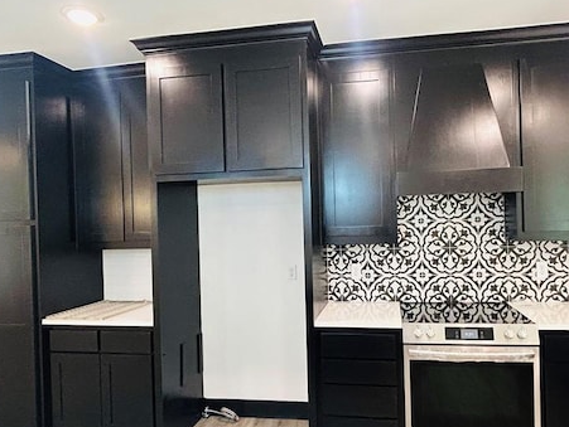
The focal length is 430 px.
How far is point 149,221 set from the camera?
331 cm

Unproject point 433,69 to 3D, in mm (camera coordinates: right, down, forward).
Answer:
(986, -947, 2786)

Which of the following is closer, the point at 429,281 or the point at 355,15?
the point at 355,15

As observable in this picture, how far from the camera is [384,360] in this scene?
2.53 metres

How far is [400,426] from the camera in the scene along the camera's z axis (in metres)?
2.51

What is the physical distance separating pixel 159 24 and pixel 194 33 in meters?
0.21

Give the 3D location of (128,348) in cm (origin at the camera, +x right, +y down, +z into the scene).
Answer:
(-102, 89, 294)

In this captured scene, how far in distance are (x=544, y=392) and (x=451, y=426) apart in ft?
1.86

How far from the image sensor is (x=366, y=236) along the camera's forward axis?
114 inches

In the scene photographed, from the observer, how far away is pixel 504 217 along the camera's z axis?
2918 mm

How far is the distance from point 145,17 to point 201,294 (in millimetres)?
2004

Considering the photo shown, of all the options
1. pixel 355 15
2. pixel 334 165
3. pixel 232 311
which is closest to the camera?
pixel 355 15

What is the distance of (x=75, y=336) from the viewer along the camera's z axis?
303 cm

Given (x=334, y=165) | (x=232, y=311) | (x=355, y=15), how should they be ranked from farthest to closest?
(x=232, y=311)
(x=334, y=165)
(x=355, y=15)

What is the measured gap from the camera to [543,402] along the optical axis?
2.31 meters

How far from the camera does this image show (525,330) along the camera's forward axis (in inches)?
90.5

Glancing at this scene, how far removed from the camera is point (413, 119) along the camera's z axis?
9.23ft

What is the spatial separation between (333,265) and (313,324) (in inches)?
28.0

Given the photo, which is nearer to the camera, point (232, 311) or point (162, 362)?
point (162, 362)

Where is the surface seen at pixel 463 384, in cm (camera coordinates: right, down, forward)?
(105, 100, 241)

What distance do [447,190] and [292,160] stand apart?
3.18 ft

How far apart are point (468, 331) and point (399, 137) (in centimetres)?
131

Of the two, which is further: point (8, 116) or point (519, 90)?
point (8, 116)
